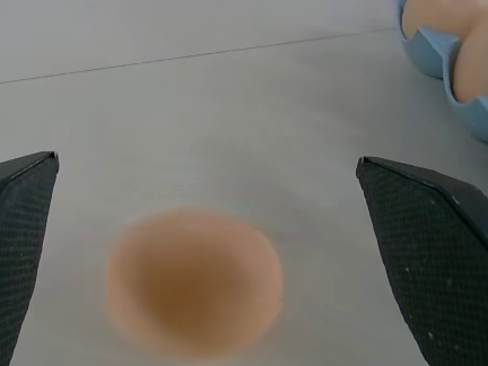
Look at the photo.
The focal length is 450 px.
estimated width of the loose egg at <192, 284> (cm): 5.0
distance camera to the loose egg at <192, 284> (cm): 12.6
